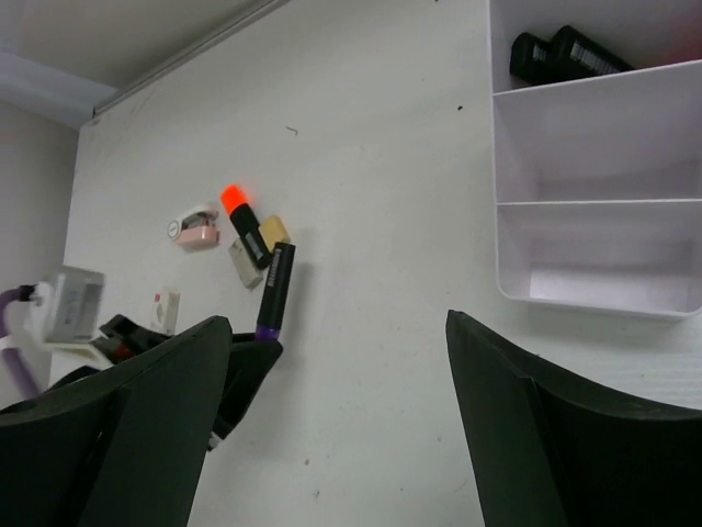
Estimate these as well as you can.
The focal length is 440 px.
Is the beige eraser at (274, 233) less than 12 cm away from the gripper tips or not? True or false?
false
